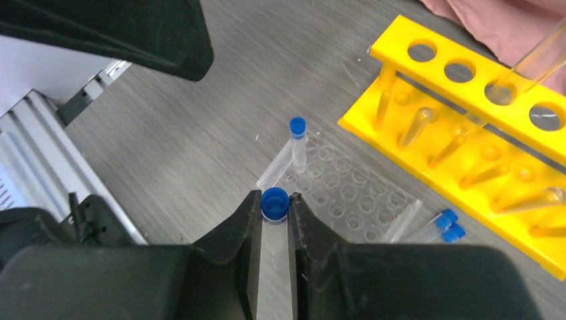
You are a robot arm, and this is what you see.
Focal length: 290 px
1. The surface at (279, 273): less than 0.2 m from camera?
no
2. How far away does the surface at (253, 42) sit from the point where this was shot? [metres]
0.371 m
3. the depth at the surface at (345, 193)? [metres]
0.290 m
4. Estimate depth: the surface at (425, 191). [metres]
0.281 m
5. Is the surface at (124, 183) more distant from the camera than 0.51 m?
no
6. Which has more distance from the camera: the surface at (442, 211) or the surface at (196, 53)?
the surface at (442, 211)
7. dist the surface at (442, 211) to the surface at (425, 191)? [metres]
0.024 m
